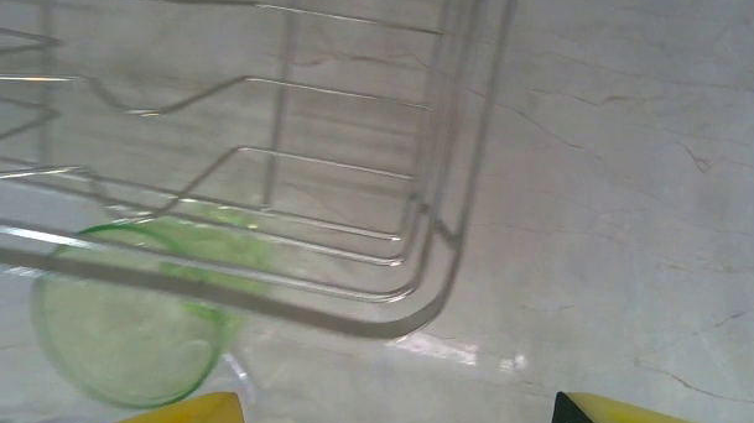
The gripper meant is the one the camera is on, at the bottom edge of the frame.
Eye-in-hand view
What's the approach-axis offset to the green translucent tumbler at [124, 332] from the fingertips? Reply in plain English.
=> The along-axis distance from the fingertips to the green translucent tumbler at [124, 332] works out to 0.149 m.
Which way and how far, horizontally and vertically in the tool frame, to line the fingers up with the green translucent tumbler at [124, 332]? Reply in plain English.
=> Aligning the claw with the green translucent tumbler at [124, 332] in the tool frame takes 0.151 m to the left and 0.096 m down.
